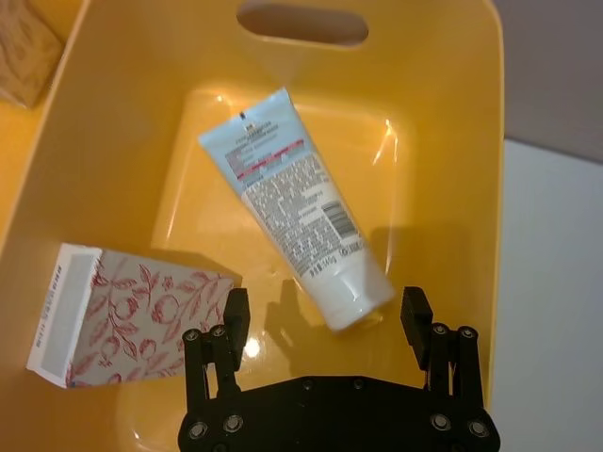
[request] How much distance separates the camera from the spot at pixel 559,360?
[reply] Around 27.5 centimeters.
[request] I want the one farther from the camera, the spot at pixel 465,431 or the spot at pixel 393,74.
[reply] The spot at pixel 393,74.
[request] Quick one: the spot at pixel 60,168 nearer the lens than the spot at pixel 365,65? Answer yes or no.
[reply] Yes.
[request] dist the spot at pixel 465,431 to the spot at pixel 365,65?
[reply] Around 21.8 centimeters.
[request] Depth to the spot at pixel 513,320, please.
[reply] Around 27.6 centimeters.
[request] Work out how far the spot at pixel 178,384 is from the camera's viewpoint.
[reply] Around 25.9 centimeters.
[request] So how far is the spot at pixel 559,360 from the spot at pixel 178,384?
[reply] Around 28.0 centimeters.
